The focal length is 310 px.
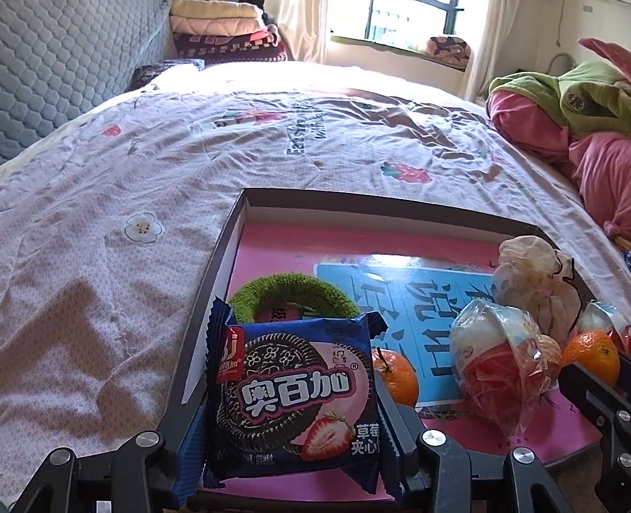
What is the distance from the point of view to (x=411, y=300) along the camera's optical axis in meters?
0.205

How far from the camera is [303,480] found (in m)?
0.108

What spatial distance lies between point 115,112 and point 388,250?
59.9cm

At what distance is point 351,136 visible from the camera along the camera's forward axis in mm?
460

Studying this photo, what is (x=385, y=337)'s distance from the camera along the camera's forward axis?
17.7 cm

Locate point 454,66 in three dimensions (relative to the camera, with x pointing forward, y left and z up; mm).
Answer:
(2302, -1289, 1781)

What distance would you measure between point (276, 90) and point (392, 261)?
60.0cm

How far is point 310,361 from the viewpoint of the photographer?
95 mm

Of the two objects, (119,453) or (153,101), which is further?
(153,101)

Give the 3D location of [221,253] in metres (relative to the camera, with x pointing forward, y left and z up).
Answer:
(0.193, 0.059, 0.003)

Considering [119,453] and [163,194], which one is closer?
[119,453]

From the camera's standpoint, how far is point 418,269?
0.233 metres

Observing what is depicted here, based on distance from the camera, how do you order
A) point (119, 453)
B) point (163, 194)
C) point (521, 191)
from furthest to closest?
point (521, 191)
point (163, 194)
point (119, 453)

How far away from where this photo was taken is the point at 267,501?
8.1 cm

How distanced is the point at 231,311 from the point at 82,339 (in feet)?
0.392

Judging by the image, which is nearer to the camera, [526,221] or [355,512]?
[355,512]

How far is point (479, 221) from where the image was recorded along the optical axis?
0.273m

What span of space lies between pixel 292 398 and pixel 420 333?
120mm

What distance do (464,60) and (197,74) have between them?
8.607 ft

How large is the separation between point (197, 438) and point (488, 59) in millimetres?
3154

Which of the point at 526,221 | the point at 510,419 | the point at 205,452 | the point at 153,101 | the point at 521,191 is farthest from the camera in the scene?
the point at 153,101

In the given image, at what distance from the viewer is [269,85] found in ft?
2.305

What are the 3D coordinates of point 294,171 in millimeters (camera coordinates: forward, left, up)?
(349, 23, 98)
